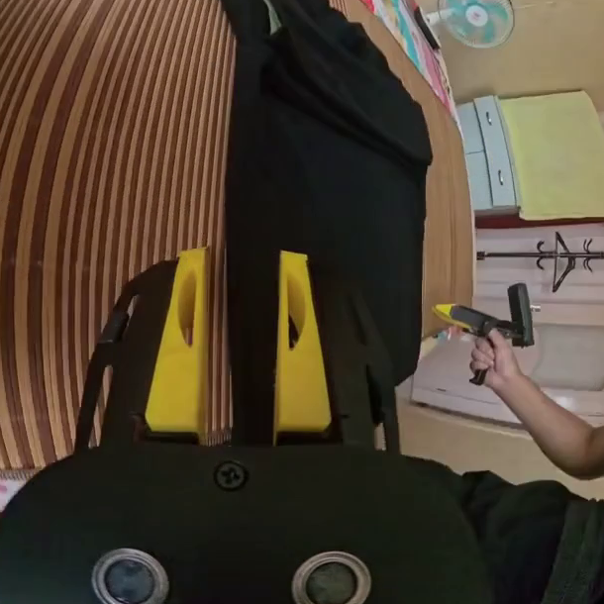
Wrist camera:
From the camera's viewpoint, the farther of point column 47, row 190 and point column 347, row 38 is point column 347, row 38.
The real-world distance between point column 325, row 178 and point column 238, row 265 is approximately 7.0 inches.
The range from the camera to point column 49, row 273 is 4.9 inches.
Of the two, point column 428, row 107 and point column 221, row 220, the one nearest the camera is point column 221, row 220.
The distance of point column 49, row 273 from point column 347, row 38 is about 22.1 inches.
